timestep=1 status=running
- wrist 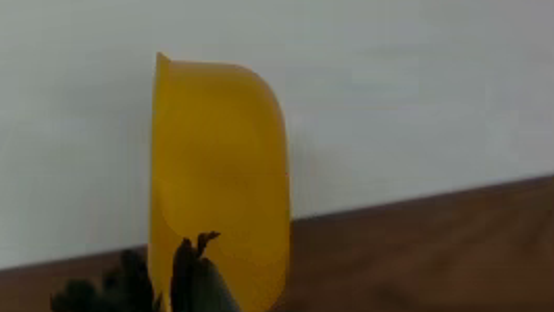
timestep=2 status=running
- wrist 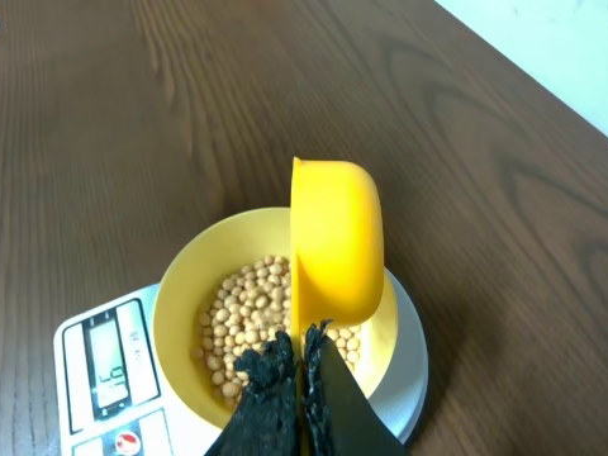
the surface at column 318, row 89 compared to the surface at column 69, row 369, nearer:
The surface at column 69, row 369
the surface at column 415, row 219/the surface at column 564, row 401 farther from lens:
The surface at column 415, row 219
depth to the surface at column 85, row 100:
0.41 metres
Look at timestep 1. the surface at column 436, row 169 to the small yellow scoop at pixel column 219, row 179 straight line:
0.44 metres
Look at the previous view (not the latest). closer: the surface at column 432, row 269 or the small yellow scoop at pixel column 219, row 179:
The small yellow scoop at pixel column 219, row 179
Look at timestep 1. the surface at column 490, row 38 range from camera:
0.46 metres
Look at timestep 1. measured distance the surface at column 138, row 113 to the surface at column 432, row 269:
0.24 metres
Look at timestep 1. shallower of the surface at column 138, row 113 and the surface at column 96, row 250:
The surface at column 138, row 113
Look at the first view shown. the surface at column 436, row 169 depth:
0.54 metres
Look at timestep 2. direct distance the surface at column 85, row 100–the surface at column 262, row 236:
0.30 metres
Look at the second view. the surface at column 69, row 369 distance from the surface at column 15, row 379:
0.05 metres
